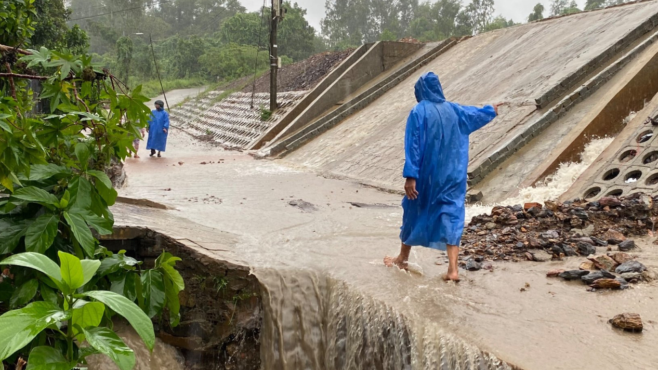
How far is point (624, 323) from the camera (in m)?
4.195
